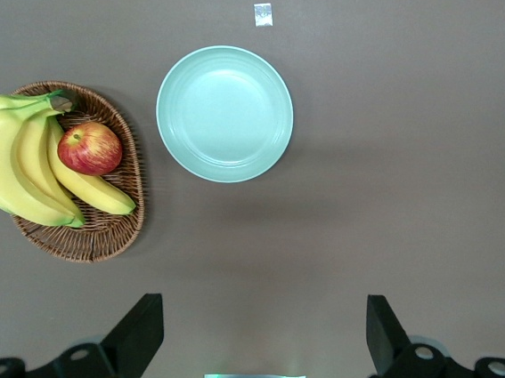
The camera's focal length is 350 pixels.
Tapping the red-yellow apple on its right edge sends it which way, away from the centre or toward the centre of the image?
Away from the centre.

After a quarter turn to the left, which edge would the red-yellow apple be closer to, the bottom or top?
Bottom.

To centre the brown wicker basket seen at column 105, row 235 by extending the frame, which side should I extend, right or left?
Left.

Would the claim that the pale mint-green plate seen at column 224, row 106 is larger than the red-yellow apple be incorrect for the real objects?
No.

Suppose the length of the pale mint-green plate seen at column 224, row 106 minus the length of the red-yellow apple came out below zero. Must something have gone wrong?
Yes.

